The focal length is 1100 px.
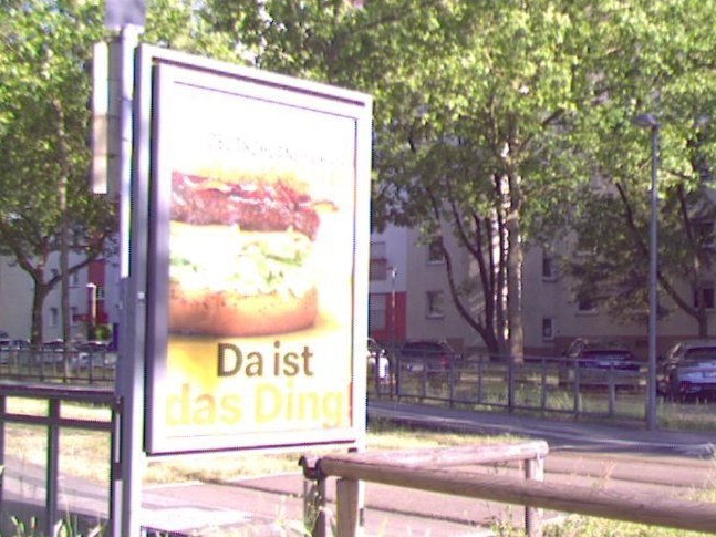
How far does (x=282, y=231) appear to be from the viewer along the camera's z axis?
19.7ft

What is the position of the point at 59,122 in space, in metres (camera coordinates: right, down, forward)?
(-8.25, -3.96, 32.71)

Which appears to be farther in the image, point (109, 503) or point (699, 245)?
point (699, 245)

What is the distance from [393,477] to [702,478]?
312 centimetres

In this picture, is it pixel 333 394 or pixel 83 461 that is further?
pixel 83 461

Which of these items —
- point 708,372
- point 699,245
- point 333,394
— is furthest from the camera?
point 699,245

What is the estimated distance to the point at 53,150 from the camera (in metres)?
39.0

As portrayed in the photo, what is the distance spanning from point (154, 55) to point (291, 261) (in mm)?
1234

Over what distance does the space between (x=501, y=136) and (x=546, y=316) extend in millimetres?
22581

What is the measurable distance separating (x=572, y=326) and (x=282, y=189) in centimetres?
4750

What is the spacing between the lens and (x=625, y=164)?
33190 mm

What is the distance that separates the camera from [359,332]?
20.5 feet

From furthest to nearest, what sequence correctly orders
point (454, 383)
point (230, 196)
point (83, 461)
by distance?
point (454, 383)
point (83, 461)
point (230, 196)

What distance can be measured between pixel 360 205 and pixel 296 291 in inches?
24.9

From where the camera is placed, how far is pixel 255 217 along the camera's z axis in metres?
5.93

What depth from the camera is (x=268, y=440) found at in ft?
19.2

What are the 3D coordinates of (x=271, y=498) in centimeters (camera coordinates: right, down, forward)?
(-73, 195, 973)

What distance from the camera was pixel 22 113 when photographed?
115ft

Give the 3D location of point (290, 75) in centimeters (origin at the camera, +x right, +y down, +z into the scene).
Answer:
(-35, -101, 614)

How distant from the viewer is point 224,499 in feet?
31.8

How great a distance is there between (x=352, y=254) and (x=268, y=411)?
0.99 m

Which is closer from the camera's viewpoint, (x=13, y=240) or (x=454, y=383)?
(x=454, y=383)

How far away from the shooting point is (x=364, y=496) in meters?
9.63
